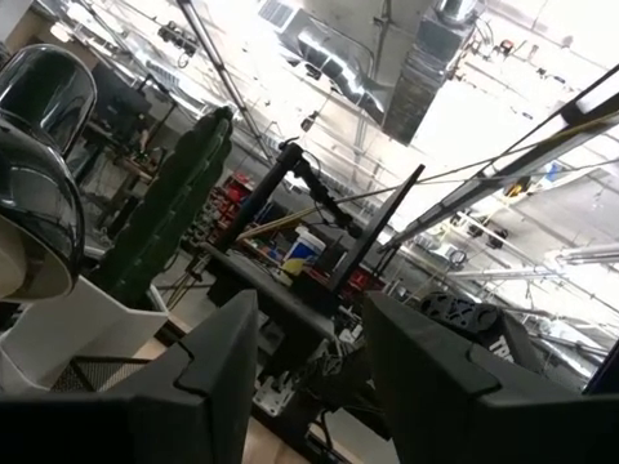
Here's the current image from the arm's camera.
At what distance from the camera does the spot at pixel (255, 142) appear, in m?
About 5.13 metres from the camera.
What's the range from the camera to the spot at pixel (13, 98), in m?
Maybe 0.21 metres.
Need to know the nearer one: the spot at pixel (525, 94) or the spot at pixel (488, 235).
The spot at pixel (525, 94).
Measure how far the spot at pixel (13, 98) and the spot at pixel (525, 94) are from each other. (Unit: m)
3.47 metres
how about the spot at pixel (88, 39), is it farther than 4 metres from the camera
yep
What is the Euclidean distance between the spot at pixel (557, 230) and the spot at pixel (308, 116), in m?
Around 2.93 metres.
